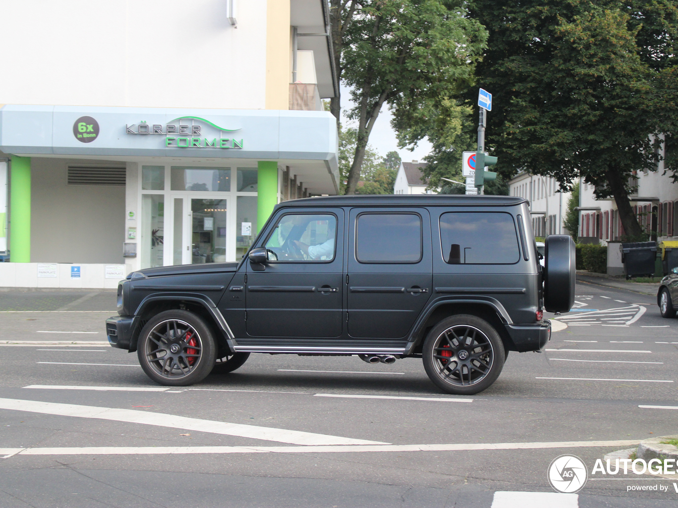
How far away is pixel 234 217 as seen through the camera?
21144 millimetres

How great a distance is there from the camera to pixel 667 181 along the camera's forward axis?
37320 millimetres

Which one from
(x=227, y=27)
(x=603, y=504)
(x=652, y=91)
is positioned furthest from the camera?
(x=652, y=91)

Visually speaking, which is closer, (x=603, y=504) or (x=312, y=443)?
(x=603, y=504)

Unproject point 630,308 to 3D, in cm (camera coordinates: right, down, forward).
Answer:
(763, 143, 1942)

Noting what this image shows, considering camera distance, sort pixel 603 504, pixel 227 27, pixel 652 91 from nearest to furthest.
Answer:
pixel 603 504 < pixel 227 27 < pixel 652 91

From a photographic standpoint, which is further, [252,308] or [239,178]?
[239,178]

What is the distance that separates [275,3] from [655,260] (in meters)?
19.5

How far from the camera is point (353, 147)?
57.2m

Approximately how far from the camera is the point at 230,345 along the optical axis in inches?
295

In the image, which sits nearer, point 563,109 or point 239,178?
point 239,178

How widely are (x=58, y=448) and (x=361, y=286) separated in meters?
3.20

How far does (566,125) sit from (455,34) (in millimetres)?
6487

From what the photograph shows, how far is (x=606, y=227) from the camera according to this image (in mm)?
49671

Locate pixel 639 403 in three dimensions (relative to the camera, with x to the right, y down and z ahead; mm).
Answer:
(2933, 1461, 7234)

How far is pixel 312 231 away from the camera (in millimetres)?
7558

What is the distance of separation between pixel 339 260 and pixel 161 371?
7.04 ft

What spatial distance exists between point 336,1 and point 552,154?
10.9 metres

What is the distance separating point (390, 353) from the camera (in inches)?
288

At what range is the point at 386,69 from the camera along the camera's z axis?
94.7 ft

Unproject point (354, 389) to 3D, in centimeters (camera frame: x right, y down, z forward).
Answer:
(16, 142, 781)

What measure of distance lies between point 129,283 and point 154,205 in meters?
14.2

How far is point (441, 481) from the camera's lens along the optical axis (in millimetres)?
4562
